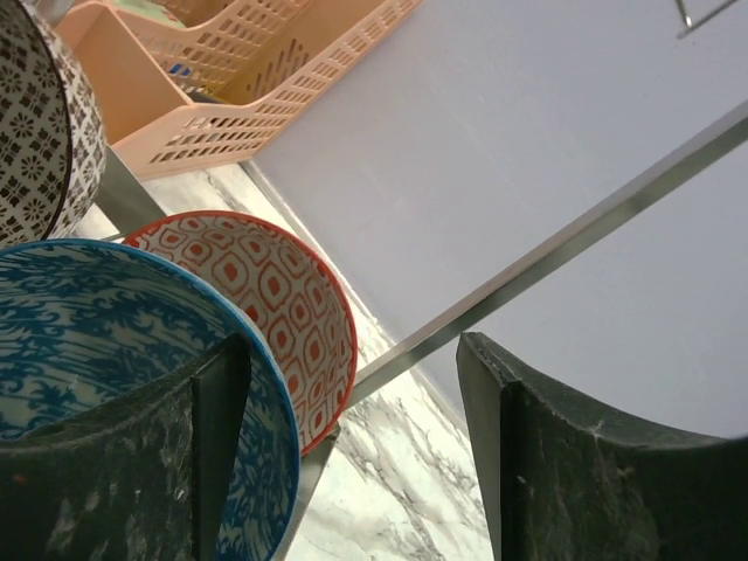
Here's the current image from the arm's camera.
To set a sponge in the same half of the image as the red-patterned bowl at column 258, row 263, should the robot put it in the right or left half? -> left
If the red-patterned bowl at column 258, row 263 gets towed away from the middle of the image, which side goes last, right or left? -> right
